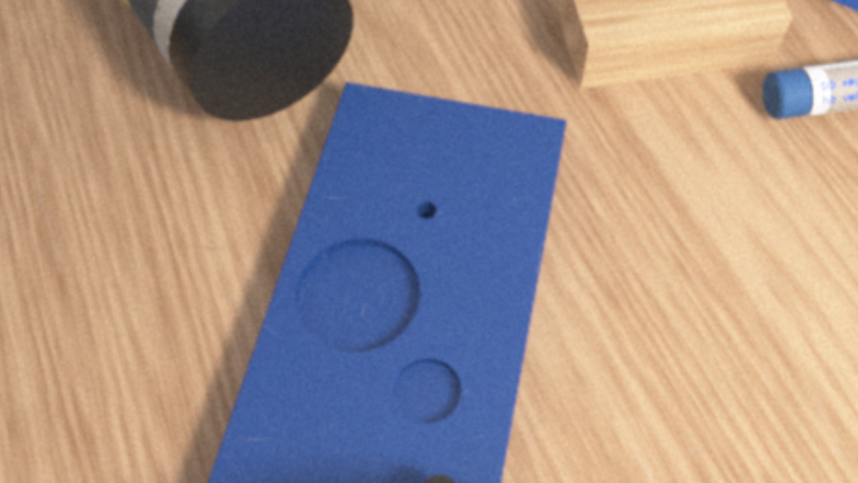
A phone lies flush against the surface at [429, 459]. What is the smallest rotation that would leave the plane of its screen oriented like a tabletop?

0 degrees.

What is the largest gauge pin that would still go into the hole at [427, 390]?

18 millimetres.

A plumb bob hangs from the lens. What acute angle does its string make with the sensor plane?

62 degrees.

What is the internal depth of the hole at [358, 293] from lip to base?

4 millimetres.

